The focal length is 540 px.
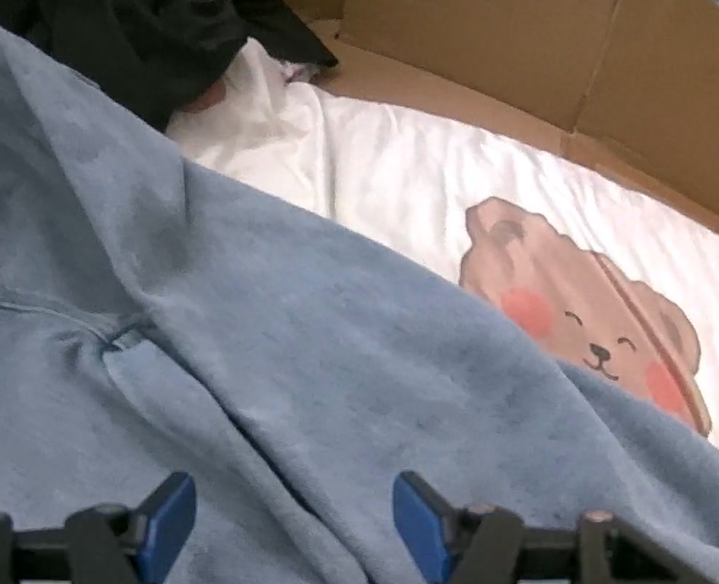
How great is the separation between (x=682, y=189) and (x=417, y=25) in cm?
35.2

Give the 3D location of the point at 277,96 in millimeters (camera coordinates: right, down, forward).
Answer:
(-69, -176, 458)

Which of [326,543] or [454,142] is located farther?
[454,142]

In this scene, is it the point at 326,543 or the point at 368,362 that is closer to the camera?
the point at 326,543

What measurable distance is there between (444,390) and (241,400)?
101 mm

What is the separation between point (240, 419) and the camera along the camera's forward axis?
22.6 centimetres

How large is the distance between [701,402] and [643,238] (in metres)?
0.172

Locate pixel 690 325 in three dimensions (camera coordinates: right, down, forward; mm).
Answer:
(282, 20, 397)

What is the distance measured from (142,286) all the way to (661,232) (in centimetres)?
46.7

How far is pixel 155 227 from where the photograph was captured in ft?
0.836

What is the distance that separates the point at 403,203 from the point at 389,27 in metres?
0.310

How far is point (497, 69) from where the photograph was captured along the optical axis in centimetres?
56.6

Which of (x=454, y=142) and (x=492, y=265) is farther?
(x=454, y=142)

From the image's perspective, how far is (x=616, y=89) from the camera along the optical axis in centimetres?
50.8

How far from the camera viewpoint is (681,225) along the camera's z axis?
48.6 cm

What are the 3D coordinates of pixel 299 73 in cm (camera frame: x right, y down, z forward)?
(-5.6, -23.1, 53.2)

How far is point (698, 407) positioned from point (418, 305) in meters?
0.236

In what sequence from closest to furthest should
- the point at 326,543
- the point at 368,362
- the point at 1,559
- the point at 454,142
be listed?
the point at 1,559, the point at 326,543, the point at 368,362, the point at 454,142

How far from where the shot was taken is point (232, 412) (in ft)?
0.745

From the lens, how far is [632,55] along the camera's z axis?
1.560 ft

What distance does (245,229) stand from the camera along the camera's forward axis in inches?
12.09

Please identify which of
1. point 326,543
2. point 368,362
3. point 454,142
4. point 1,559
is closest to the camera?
point 1,559

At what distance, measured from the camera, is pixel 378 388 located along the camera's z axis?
0.852 feet
